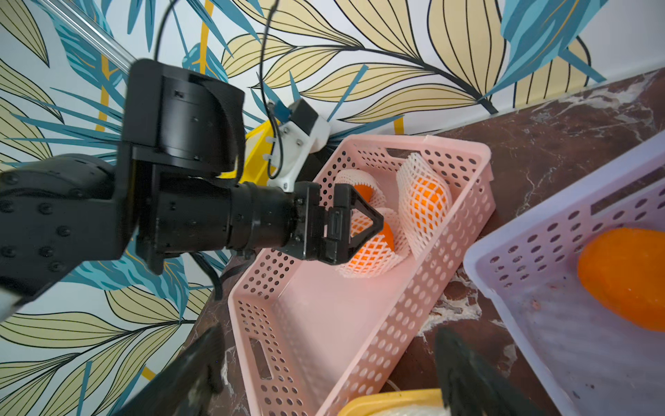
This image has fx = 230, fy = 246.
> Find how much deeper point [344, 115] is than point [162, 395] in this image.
0.430 metres
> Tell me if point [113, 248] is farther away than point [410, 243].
no
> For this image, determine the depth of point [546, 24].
0.277 metres
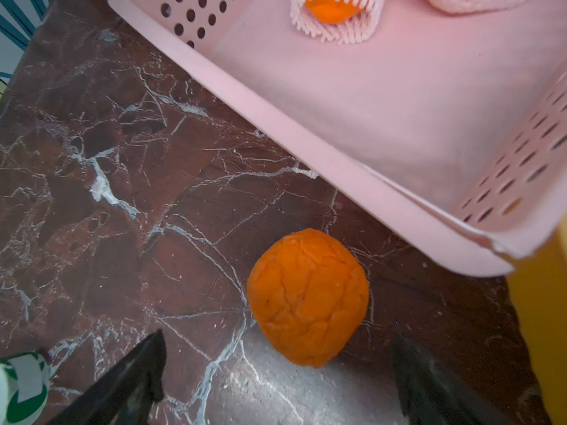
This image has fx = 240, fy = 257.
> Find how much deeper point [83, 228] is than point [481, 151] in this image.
0.062 metres
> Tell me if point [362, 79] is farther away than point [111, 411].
yes
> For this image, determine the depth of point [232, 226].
0.187 metres
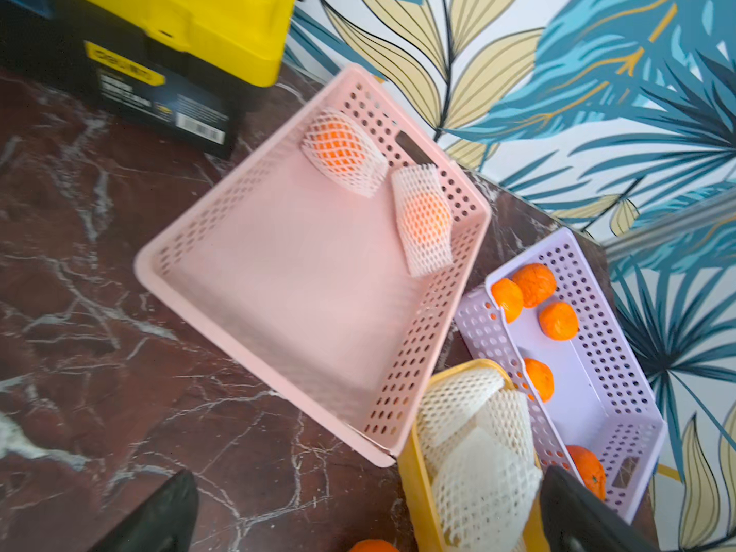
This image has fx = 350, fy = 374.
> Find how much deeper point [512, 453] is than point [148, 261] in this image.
0.117 metres
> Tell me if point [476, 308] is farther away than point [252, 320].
yes
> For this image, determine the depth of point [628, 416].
0.579 metres
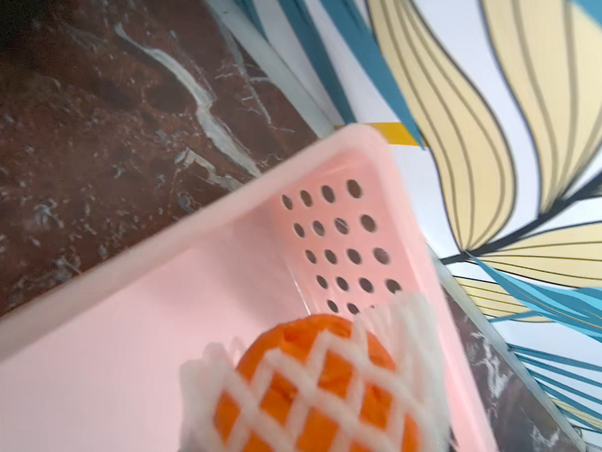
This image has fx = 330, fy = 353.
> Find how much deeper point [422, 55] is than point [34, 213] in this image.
0.040 metres
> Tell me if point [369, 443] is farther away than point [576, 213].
no
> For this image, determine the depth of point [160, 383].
0.148 metres
